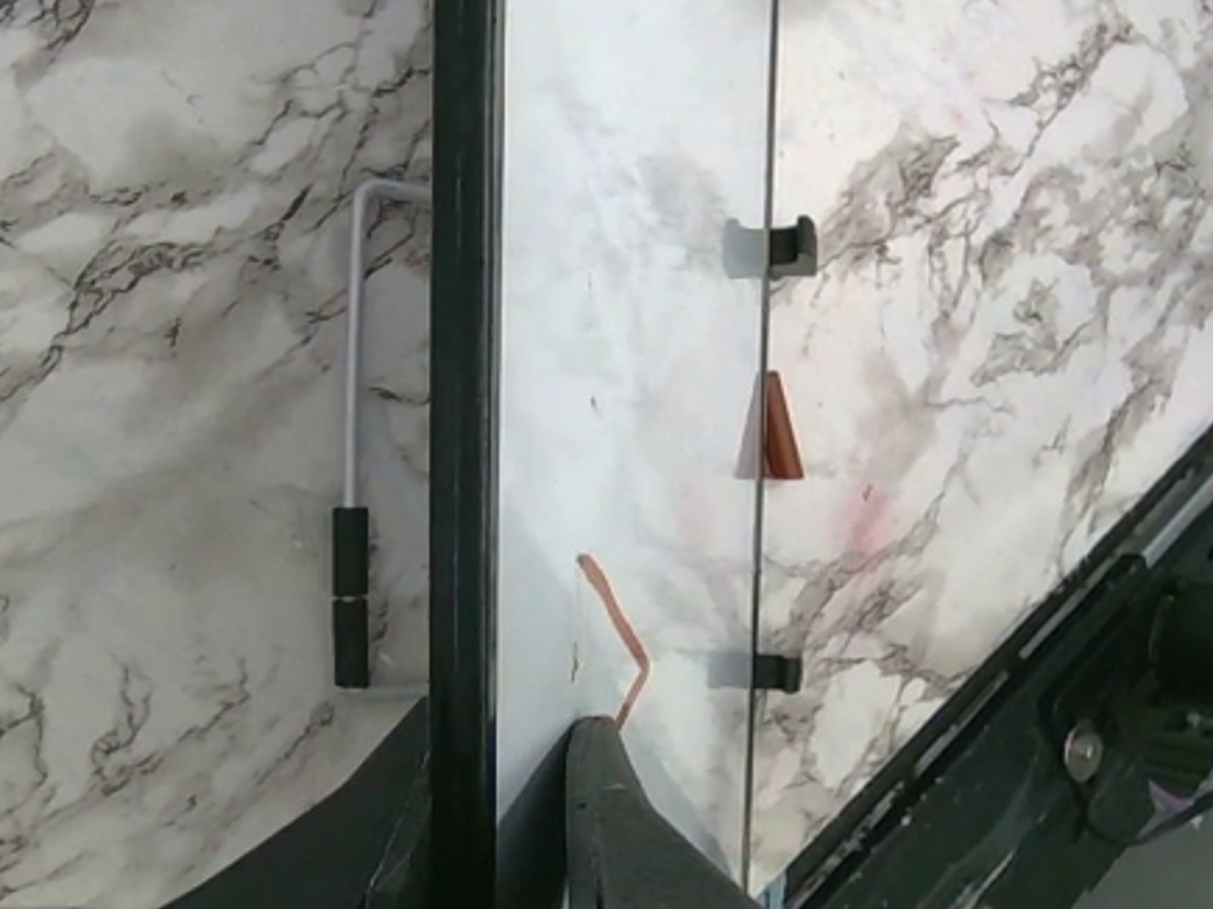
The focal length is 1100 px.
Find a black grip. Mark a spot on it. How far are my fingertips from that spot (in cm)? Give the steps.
Where the fingertips would meet: at (501, 742), depth ≈ 14.9 cm
Black grip: at (352, 634), depth ≈ 32.3 cm
Forward = object depth - fingertip depth = 32.3 - 14.9 = 17.4 cm
Right of the fingertips ≈ -5.1 cm
Down from the fingertips ≈ -1.0 cm
Total distance = √(forward² + right² + down²) = √(17.4² + (-5.1)² + (-1.0)²) = 18.2 cm
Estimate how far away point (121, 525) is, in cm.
29.4
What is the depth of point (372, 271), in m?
0.324
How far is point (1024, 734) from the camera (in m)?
0.514
